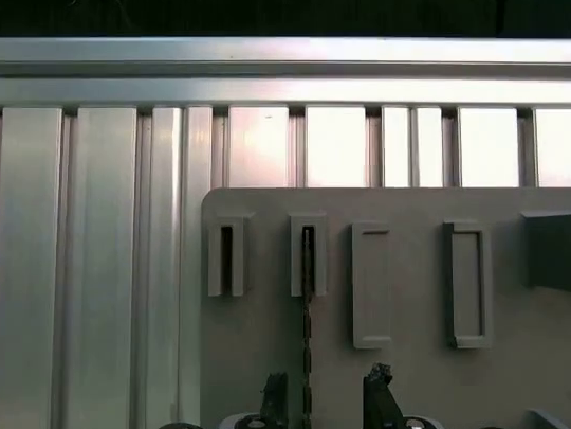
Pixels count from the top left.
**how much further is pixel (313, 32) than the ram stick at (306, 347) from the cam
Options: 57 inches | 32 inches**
32 inches

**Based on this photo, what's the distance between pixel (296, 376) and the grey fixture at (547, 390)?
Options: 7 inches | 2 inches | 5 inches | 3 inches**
5 inches

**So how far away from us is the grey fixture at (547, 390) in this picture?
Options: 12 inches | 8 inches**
8 inches

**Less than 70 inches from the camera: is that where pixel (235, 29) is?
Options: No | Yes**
Yes

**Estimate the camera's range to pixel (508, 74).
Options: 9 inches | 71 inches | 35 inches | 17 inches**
9 inches

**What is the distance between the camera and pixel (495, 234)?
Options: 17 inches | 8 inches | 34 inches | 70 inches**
8 inches

